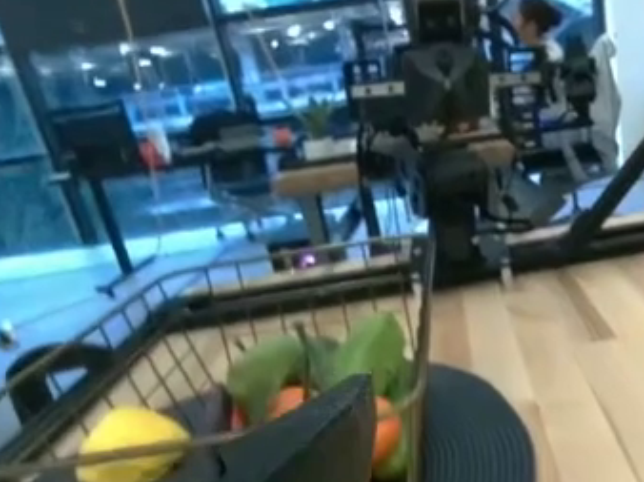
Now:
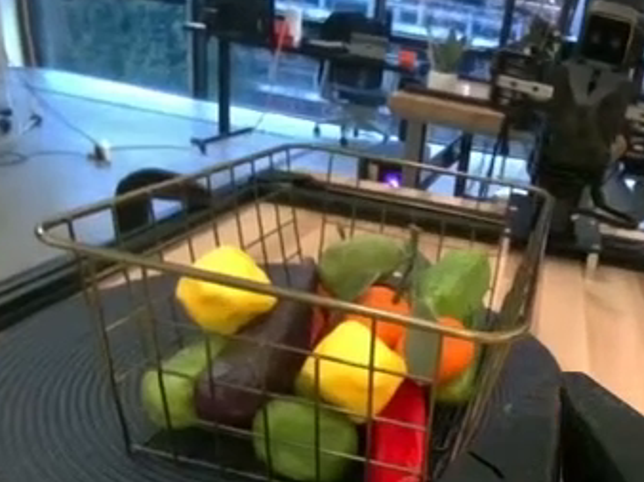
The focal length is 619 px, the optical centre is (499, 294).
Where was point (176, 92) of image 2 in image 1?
[65, 247]
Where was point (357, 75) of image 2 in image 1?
[241, 167]
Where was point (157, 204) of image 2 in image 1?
[55, 379]
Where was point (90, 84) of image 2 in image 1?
out of view
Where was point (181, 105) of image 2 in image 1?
[75, 258]
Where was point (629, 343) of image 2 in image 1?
[562, 343]
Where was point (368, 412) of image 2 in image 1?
out of view
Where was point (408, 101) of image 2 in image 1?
[292, 180]
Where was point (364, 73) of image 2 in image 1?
[248, 163]
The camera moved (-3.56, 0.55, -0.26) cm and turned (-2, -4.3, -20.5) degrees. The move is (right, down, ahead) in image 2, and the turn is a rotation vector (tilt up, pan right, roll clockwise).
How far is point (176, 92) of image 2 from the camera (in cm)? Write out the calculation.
Match in image 1: (65, 247)
Lens distortion: small
Without the rotation = (65, 247) rotated by (2, 4.3, 20.5) degrees = (172, 93)
Parallax in x = 172 - 176 = -4 px, too small to triangulate
Estimated depth ≈ 455.4 cm
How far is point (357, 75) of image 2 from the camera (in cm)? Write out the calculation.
Match in image 1: (241, 167)
Lens distortion: small
Without the rotation = (241, 167) rotated by (2, 4.3, 20.5) degrees = (354, 75)
Parallax in x = 354 - 357 = -3 px, too small to triangulate
Estimated depth ≈ 420.1 cm
